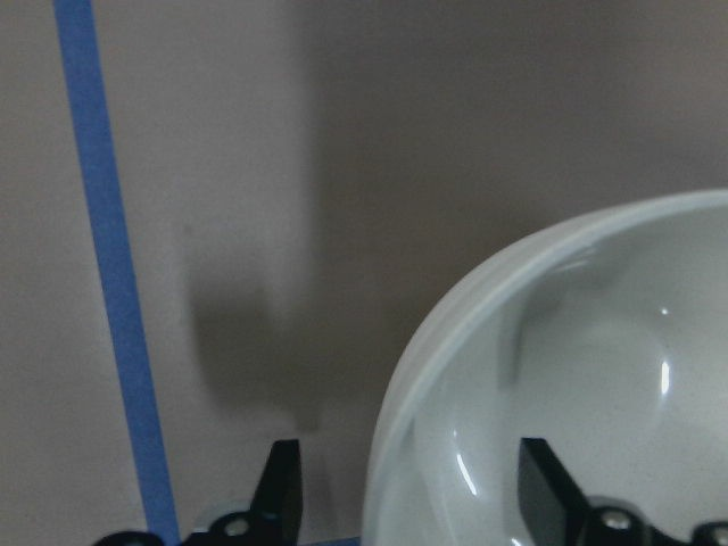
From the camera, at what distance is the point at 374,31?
0.522 feet

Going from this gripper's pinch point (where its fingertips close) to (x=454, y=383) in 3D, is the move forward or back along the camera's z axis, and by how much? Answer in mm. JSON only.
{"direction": "forward", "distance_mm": 20}

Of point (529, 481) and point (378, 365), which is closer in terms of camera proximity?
point (529, 481)

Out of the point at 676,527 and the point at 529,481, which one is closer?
the point at 529,481

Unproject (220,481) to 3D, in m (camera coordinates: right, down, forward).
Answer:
(-0.051, 0.072, 0.183)

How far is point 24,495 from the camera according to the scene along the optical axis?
174 mm

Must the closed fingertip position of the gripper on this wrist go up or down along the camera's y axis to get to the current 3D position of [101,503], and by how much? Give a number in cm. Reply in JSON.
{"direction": "down", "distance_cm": 2.0}

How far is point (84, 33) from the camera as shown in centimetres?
14.8

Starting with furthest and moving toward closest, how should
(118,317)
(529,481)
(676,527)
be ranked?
(676,527)
(118,317)
(529,481)

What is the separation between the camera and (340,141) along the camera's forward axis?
16.4cm

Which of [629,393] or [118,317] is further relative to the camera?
[629,393]

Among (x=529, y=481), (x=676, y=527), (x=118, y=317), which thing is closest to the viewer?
(x=529, y=481)

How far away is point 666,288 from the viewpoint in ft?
0.59

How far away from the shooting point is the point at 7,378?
0.17 meters

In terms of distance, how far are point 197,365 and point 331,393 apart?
0.149 ft

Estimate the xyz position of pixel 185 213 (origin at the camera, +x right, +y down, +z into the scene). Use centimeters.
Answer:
(-5.6, -1.9, 16.3)

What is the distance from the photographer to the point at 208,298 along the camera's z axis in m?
0.17

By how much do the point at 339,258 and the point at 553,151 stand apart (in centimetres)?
7.9

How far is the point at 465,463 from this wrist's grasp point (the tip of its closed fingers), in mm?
33

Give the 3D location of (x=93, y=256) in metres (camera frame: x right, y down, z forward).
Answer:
(-0.084, -0.006, 0.161)

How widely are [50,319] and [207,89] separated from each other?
86 millimetres

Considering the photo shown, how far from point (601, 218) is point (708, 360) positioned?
2.44 inches

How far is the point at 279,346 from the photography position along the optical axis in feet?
0.58

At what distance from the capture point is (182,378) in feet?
0.57

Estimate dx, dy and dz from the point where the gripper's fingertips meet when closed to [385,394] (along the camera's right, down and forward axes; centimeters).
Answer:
(-0.6, -1.6, 2.4)

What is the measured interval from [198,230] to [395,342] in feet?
0.24
